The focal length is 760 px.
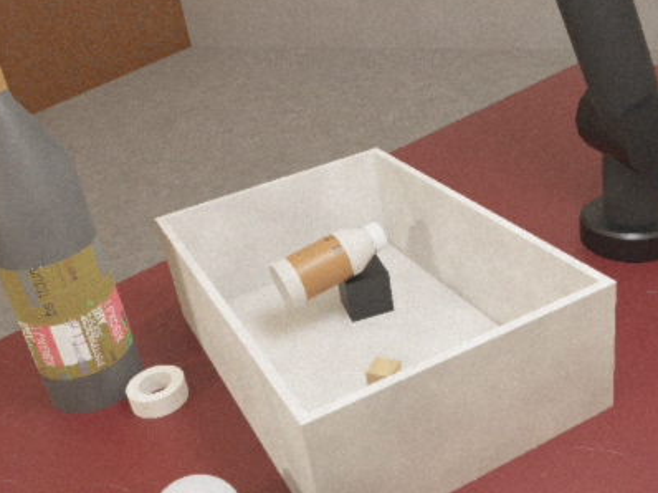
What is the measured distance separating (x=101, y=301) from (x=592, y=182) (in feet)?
2.067

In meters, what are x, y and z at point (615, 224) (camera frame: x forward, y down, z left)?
(0.803, -0.024, -0.310)

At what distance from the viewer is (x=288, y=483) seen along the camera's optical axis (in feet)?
1.945

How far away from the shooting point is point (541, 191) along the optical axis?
3.212 ft

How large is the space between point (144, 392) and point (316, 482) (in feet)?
0.919

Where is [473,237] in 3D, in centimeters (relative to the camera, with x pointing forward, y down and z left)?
(71.8, -0.9, -13.8)

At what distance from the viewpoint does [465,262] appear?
75.0 cm

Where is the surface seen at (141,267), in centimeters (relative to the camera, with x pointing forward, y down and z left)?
(236.1, 6.3, 56.8)

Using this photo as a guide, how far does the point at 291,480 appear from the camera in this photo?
0.574 meters

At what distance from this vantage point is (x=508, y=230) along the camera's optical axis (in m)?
0.657

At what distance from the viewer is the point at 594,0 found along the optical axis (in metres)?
0.671

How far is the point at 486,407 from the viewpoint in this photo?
54.7 cm

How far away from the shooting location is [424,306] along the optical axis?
2.563 ft

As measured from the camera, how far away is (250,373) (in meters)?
0.581
